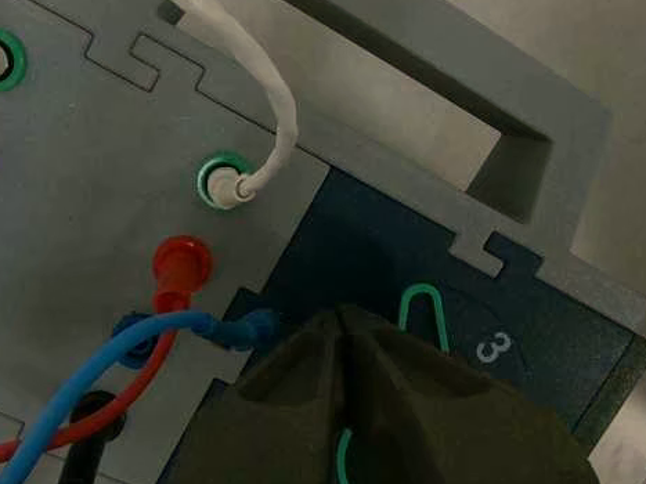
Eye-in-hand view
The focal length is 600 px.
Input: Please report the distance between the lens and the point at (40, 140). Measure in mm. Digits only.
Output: 132
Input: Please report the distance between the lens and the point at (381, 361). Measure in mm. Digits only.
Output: 97
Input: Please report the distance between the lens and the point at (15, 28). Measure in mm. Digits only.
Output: 126
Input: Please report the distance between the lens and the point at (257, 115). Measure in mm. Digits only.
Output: 139
